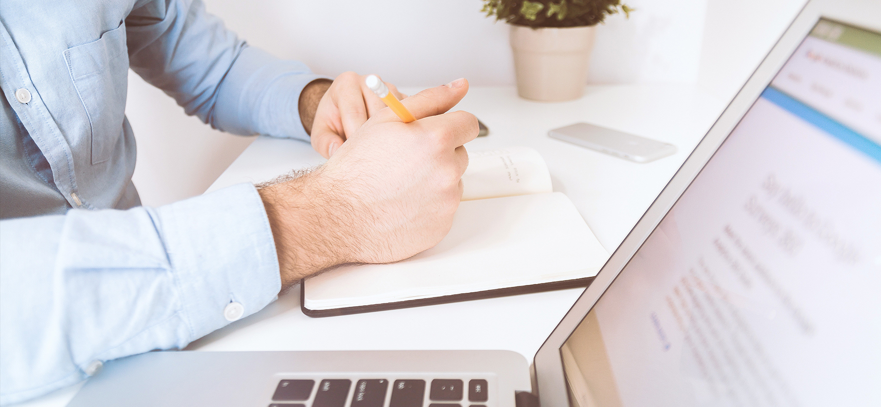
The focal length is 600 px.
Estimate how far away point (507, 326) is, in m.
0.332
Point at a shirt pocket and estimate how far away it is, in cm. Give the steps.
Position in the image: (101, 87)
Opposite edges: (101, 34), (103, 161)
Span in pixels = √((103 − 101)² + (161 − 34)²) = 127 px
Real span ≈ 11.2 cm
Distance = focal length × real span ÷ span in pixels = 600 × 11.2 ÷ 127 = 52.9 cm
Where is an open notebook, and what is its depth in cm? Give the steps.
Position in the image: (478, 245)
Opposite edges: (304, 311), (576, 211)
Span in pixels = √((576 − 304)² + (311 − 211)²) = 290 px
Real span ≈ 18.4 cm
Distance = focal length × real span ÷ span in pixels = 600 × 18.4 ÷ 290 = 38.1 cm
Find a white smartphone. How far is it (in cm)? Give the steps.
Position in the image: (613, 142)
Opposite edges: (548, 131), (674, 152)
Span in pixels = √((674 − 548)² + (152 − 131)²) = 128 px
Real span ≈ 12.5 cm
Distance = focal length × real span ÷ span in pixels = 600 × 12.5 ÷ 128 = 58.6 cm
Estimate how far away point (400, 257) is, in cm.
38.3
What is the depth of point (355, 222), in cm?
37.5
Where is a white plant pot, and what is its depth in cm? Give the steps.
Position in the image: (552, 61)
Opposite edges: (515, 69), (589, 54)
Span in pixels = √((589 − 515)² + (69 − 54)²) = 76 px
Real span ≈ 9.5 cm
Distance = focal length × real span ÷ span in pixels = 600 × 9.5 ÷ 76 = 75.0 cm
